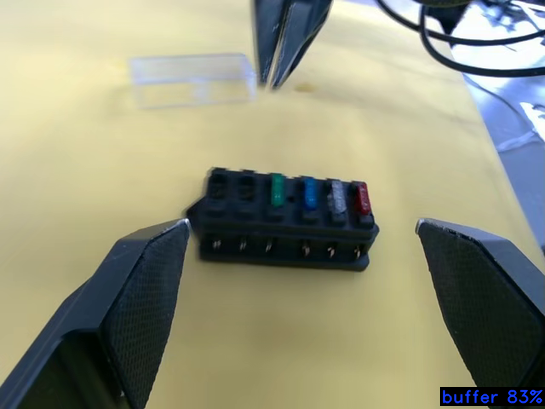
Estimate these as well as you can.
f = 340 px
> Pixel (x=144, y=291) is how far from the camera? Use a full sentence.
The estimated depth of pixel (x=144, y=291) from the camera is 6.9 cm.
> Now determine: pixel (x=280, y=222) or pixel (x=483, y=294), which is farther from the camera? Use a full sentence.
Comparing pixel (x=280, y=222) with pixel (x=483, y=294), the object at greater depth is pixel (x=280, y=222).
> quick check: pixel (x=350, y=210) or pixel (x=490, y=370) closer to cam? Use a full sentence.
Of pixel (x=350, y=210) and pixel (x=490, y=370), the camera is closer to pixel (x=490, y=370).
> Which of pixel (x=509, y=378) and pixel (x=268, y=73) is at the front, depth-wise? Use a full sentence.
For pixel (x=509, y=378) versus pixel (x=268, y=73), closer to the camera is pixel (x=509, y=378).
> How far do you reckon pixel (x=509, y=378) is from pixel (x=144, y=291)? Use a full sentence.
As the crow flies, pixel (x=509, y=378) to pixel (x=144, y=291) is 7.4 cm.
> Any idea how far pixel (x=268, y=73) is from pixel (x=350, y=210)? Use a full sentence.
In the real scene, pixel (x=268, y=73) and pixel (x=350, y=210) are separated by 8.5 cm, point to point.
